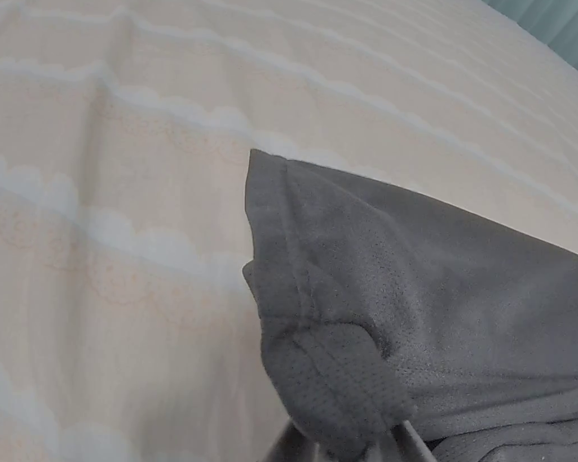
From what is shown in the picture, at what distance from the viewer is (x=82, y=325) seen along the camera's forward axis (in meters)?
0.093

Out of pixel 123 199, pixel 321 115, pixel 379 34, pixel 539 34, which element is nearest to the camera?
pixel 123 199

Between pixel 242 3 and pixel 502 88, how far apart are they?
0.320m

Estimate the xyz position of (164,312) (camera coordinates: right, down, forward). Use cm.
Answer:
(-4.5, 2.9, 10.1)

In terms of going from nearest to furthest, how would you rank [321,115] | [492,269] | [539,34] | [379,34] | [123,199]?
[123,199] < [492,269] < [321,115] < [379,34] < [539,34]

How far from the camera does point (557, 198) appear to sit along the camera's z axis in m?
0.198

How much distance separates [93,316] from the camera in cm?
9.5

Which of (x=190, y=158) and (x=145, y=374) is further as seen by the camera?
(x=190, y=158)

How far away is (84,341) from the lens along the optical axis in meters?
0.090

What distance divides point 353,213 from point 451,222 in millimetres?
65

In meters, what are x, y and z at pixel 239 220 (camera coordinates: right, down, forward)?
(-0.021, -0.005, 0.126)

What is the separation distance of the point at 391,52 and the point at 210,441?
31.6 cm

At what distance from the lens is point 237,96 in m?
0.163

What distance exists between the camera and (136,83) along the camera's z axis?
0.153m

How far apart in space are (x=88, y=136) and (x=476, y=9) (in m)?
0.943

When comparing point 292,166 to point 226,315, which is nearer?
point 226,315

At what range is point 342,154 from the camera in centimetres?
16.0

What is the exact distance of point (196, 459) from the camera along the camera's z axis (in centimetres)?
8.0

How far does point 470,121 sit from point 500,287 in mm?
157

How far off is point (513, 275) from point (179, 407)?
182mm

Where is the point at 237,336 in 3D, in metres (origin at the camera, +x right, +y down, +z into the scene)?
(-0.019, 0.038, 0.103)

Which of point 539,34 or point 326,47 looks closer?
point 326,47

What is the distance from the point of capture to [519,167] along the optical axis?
8.00 inches
